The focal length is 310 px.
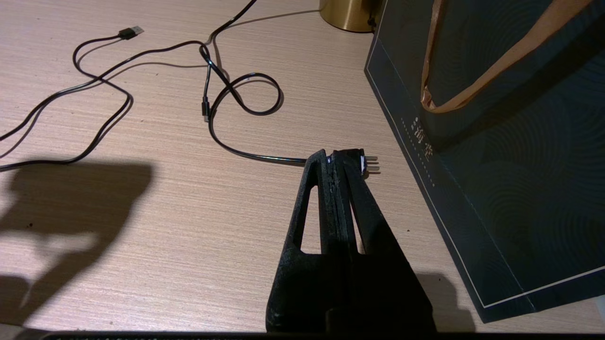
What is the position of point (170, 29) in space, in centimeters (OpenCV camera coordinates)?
(-19.2, -20.5, 44.1)

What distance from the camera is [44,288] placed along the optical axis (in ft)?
0.801

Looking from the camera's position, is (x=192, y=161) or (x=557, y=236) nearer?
(x=557, y=236)

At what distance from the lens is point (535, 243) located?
0.191 m

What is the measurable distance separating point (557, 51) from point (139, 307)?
1.062ft

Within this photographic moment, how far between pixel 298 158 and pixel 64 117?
268mm

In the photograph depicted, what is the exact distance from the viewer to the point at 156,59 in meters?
0.405

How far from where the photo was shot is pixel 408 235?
285mm

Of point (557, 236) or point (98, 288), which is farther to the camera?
point (98, 288)

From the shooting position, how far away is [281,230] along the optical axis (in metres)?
0.281

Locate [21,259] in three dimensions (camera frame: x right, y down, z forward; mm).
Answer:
(-236, 74, 256)

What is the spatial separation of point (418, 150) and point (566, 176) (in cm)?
14.3

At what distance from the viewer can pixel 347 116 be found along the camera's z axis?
0.362 m

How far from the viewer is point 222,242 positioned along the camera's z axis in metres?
0.271

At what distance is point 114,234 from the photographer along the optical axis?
27.0cm

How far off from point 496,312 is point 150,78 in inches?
17.11

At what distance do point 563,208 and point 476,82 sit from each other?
0.283ft

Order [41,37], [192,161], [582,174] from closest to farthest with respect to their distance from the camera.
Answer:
1. [582,174]
2. [192,161]
3. [41,37]

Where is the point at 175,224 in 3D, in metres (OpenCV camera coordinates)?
(-0.116, 0.049, 0.278)

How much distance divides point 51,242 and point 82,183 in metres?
0.060

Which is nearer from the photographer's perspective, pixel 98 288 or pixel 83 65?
pixel 98 288

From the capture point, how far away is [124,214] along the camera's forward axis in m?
0.282

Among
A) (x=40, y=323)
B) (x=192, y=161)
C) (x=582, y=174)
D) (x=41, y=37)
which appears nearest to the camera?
(x=582, y=174)
